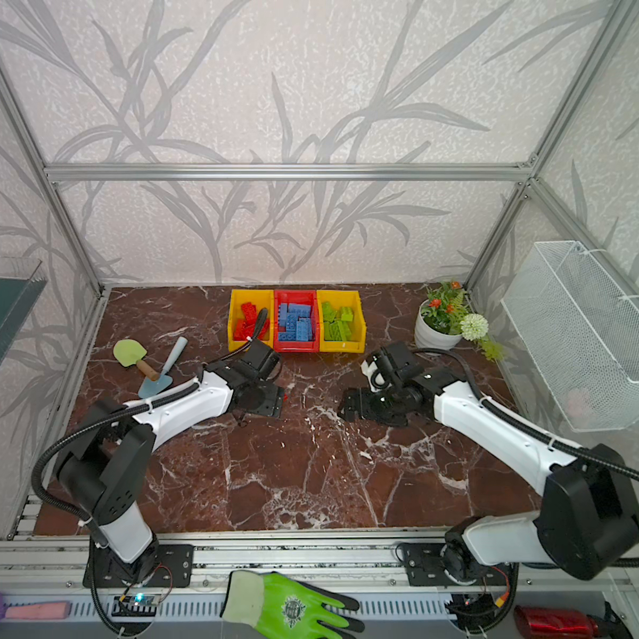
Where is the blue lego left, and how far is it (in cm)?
(295, 318), 111.2 cm
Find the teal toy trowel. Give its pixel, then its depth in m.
(180, 344), 1.060 m
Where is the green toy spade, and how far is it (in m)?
(128, 352), 1.074 m
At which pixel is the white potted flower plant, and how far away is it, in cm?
(445, 318), 96.3 cm
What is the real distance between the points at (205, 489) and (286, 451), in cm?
19.6
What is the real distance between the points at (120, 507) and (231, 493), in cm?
40.2
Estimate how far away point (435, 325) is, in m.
1.025
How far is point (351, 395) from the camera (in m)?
0.782
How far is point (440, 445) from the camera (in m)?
0.908
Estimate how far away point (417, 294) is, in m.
1.211
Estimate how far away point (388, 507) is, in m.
0.823
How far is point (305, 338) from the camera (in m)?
1.054
